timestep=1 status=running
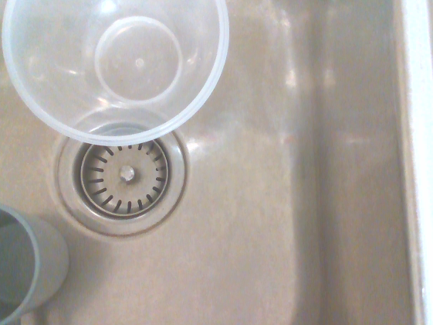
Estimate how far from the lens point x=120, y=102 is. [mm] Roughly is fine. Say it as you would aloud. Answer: four hundred nine millimetres
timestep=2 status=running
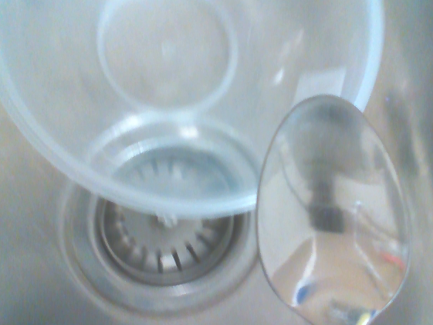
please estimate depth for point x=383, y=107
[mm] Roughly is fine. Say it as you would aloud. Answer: two hundred eighty-nine millimetres
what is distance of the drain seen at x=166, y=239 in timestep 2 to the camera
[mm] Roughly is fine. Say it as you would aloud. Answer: two hundred sixty-six millimetres
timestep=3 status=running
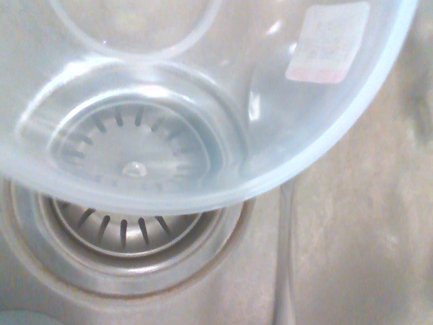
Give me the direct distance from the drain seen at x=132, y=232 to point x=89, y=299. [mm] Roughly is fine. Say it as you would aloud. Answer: thirty-six millimetres
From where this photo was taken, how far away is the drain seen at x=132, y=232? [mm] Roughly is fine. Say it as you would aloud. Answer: two hundred thirty-four millimetres
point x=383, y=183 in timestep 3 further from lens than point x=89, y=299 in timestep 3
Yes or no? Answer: yes
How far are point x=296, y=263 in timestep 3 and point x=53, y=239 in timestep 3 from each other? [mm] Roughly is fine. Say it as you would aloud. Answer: one hundred twenty-four millimetres
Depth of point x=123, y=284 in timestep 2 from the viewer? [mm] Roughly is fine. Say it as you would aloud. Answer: two hundred fifty-seven millimetres
